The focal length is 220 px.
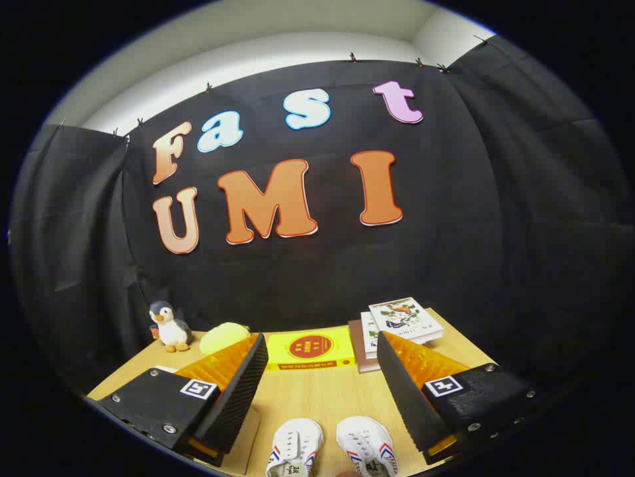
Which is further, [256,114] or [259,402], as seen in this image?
[256,114]

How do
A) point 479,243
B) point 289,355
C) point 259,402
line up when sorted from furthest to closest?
1. point 479,243
2. point 289,355
3. point 259,402

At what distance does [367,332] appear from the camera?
0.54m

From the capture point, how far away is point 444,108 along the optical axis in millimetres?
684

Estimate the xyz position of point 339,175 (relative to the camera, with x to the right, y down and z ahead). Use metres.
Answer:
(0.081, -0.267, 0.775)

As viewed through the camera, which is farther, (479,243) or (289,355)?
(479,243)

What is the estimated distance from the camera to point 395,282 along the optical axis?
31.24 inches

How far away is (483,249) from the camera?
71.9cm

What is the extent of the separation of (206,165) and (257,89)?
18.99 inches

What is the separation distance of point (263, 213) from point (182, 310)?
74.3cm

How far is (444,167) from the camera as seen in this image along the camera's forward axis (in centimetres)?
73.8

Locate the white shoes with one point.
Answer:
(358, 436)

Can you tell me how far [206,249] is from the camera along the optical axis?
0.85 meters

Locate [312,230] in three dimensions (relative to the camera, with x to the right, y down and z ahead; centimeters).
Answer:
(-1.8, -3.2, 79.9)

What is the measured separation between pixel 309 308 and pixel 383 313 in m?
0.34

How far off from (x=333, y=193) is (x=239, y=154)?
0.43 metres

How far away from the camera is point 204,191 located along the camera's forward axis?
2.713ft

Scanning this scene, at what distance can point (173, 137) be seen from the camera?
0.82 metres
